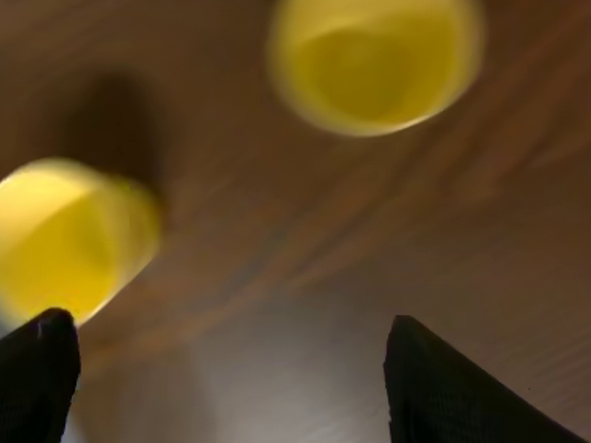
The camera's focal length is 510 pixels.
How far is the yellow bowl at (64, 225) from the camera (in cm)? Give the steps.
Physical size ≈ 8.4 cm
Edge pixels: (1, 182), (113, 295)
Apparent size = √((113 − 1)² + (295 − 182)²) = 159 px
Distance from the camera = focal length × physical size / apparent size = 510 × 8.4 / 159 = 26.9 cm
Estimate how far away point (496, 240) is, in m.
0.268
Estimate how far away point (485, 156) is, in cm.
27.0
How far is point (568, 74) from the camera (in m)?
0.261
